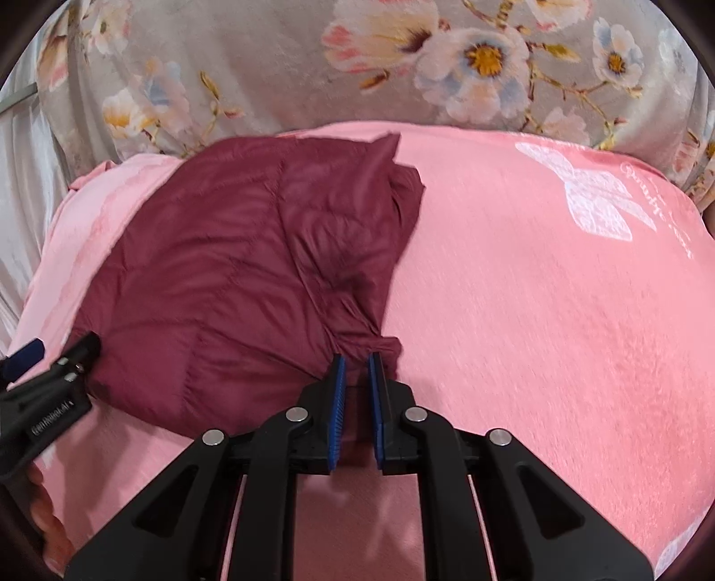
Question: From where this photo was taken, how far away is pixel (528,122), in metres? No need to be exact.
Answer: 0.37 metres

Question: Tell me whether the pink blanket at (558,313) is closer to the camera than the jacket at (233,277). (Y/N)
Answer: N

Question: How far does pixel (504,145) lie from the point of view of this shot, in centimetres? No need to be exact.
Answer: 36 centimetres

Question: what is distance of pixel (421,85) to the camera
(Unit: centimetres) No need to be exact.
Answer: 35 centimetres

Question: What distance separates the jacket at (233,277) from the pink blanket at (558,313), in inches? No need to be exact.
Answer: 8 inches

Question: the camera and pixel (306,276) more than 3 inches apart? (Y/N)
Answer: Y

